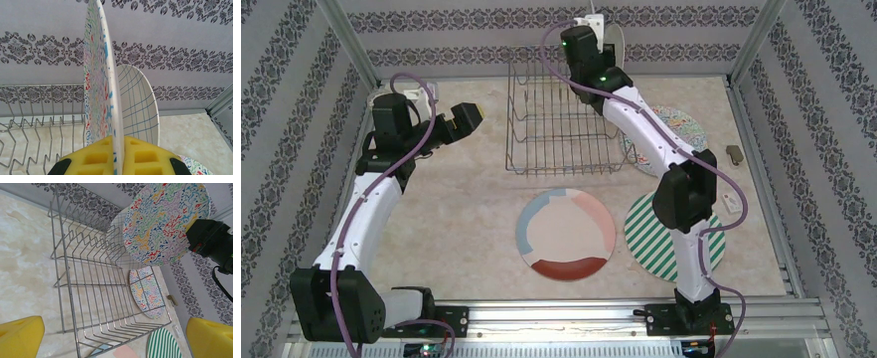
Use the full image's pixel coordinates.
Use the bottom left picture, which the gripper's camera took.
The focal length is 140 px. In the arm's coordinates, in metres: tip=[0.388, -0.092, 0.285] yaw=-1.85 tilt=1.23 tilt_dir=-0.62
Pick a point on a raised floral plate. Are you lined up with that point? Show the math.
Raised floral plate: at (164, 223)
Spot straight below the gripper: (10, 356)
Error right in the picture ≈ 0.179 m
Error up in the picture ≈ 0.294 m
Picture right, in the arm's axes = (cos(yaw), sin(yaw)) = (cos(-1.85), sin(-1.85)) = (-0.276, -0.961)
Picture up, in the arm's axes = (-sin(yaw), cos(yaw)) = (0.961, -0.276)
Move = error right × picture right + error up × picture up = 0.179 × (-0.276, -0.961) + 0.294 × (0.961, -0.276) = (0.233, -0.253) m
New position = tip + move = (0.388, -0.092) + (0.233, -0.253) = (0.621, -0.345) m
Length of the move = √(0.233² + (-0.253)²) = 0.344 m
Lined up (within 0.02 m)? 0.344 ≥ 0.02, so no
